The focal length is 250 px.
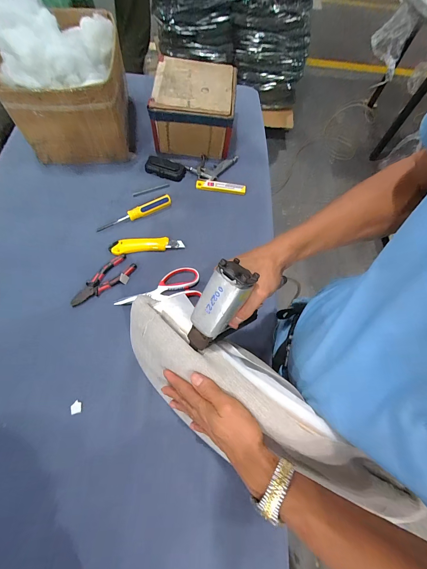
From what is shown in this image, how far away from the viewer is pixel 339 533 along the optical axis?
0.221 m

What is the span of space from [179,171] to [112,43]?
13.13 inches

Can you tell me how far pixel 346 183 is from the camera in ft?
6.085

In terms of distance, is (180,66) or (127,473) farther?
(180,66)

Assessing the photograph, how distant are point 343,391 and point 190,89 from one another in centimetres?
75.7

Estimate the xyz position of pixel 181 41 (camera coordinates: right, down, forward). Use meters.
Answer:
(-0.199, -1.487, 1.570)

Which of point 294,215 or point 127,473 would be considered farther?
point 294,215

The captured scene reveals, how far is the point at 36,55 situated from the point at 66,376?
661 millimetres

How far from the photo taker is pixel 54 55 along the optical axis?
1.758ft

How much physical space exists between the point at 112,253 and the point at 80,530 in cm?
50.9

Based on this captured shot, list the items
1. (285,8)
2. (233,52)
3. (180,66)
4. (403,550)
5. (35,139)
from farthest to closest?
(233,52), (285,8), (180,66), (35,139), (403,550)

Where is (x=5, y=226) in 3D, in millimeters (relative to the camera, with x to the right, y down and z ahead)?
(-512, -144, 614)

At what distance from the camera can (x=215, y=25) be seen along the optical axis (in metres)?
1.484

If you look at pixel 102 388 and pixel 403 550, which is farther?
pixel 102 388

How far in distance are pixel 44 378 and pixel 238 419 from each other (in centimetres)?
40.4

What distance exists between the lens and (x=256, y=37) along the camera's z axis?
1504 millimetres

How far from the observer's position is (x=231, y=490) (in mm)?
441

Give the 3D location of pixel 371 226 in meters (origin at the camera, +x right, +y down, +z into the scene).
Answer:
(0.209, -0.076, 0.345)

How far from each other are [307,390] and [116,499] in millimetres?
385

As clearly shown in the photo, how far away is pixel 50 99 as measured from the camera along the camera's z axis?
53.8 cm

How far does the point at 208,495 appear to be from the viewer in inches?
17.34

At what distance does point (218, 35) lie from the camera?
1.529m

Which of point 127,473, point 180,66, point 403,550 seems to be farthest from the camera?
point 180,66
